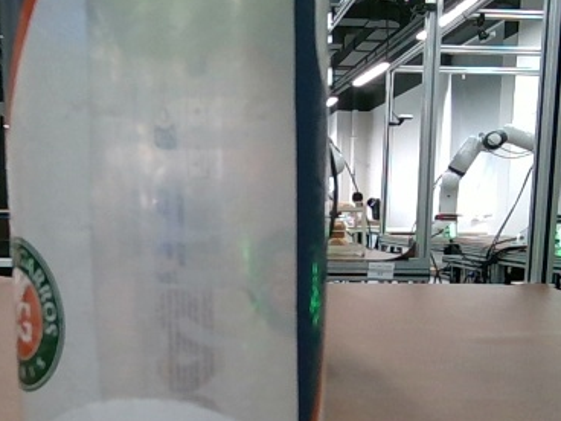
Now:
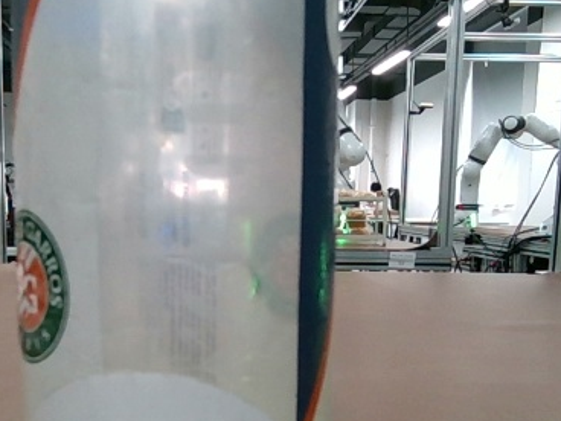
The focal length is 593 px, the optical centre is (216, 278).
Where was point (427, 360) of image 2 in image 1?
[401, 375]
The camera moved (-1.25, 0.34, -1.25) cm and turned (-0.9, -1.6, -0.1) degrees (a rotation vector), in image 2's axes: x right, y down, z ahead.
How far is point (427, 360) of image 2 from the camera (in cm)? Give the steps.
Same point in image 1: (401, 375)
Lens distortion: small
With the camera's turn undone = (401, 375) rotated by (0.9, 1.6, 0.1) degrees = (419, 367)
Shift in x = 419 - 427 = -8 px, too small to triangulate
Depth ≈ 53.1 cm
